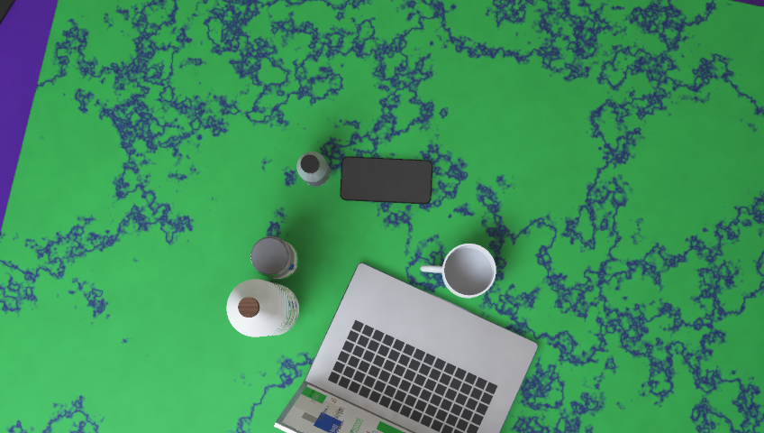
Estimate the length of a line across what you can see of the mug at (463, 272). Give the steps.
Real size ≈ 9.2 cm
Edge pixels: (445, 283), (492, 257)
Size in the image = sqrt((492 - 445)^2 + (283 - 257)^2) = 54 px
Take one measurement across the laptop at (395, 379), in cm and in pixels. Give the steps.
Real size ≈ 33.2 cm
Edge pixels: (321, 345), (501, 428)
Size in the image = sqrt((501 - 321)^2 + (428 - 345)^2) = 198 px
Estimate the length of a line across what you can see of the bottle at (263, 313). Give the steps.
Real size ≈ 8.3 cm
Edge pixels: (263, 280), (263, 336)
Size in the image = 336 - 280 = 56 px
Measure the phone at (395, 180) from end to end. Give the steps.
Real size ≈ 15.4 cm
Edge pixels: (340, 178), (430, 182)
Size in the image = sqrt((430 - 340)^2 + (182 - 178)^2) = 90 px
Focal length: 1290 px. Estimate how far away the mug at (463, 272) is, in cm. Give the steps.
Distance = focal length * real size / size in the image = 1290 * 9.2 / 54 = 219.8 cm
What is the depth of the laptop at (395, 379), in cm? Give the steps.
Distance = focal length * real size / size in the image = 1290 * 33.2 / 198 = 216.3 cm
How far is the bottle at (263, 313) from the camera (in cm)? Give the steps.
Distance = focal length * real size / size in the image = 1290 * 8.3 / 56 = 191.2 cm
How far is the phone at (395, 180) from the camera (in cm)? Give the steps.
Distance = focal length * real size / size in the image = 1290 * 15.4 / 90 = 220.7 cm
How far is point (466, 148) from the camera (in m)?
2.212
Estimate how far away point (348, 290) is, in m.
2.187
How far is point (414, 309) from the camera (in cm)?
218.0
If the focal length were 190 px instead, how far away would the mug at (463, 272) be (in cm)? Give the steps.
Distance = focal length * real size / size in the image = 190 * 9.2 / 54 = 32.4 cm
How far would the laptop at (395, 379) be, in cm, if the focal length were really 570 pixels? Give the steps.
Distance = focal length * real size / size in the image = 570 * 33.2 / 198 = 95.6 cm
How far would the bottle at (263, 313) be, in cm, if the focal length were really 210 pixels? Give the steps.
Distance = focal length * real size / size in the image = 210 * 8.3 / 56 = 31.1 cm
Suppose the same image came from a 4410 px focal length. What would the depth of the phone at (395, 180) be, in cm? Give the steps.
Distance = focal length * real size / size in the image = 4410 * 15.4 / 90 = 754.6 cm
